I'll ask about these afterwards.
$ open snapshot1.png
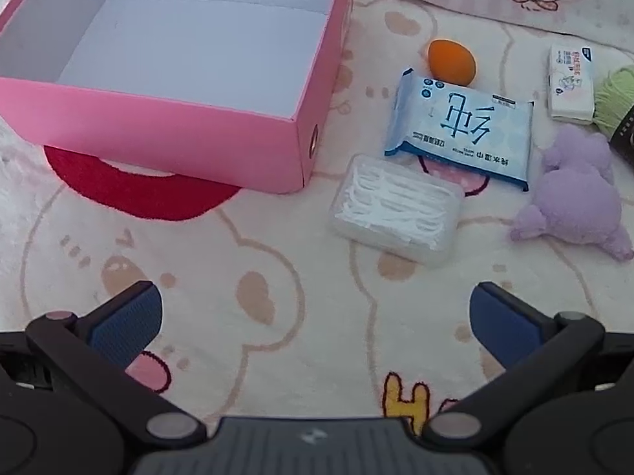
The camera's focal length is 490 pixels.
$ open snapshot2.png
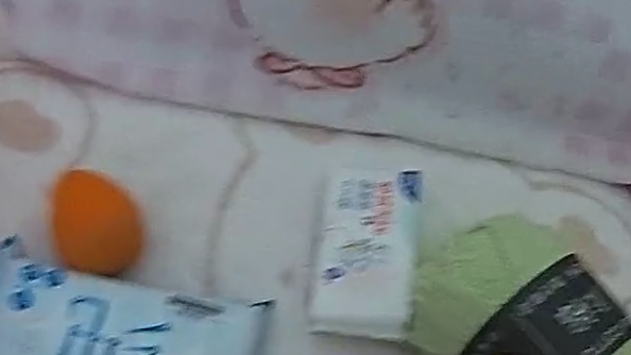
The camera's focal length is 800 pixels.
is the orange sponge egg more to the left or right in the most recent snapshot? left
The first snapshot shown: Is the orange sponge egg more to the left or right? right
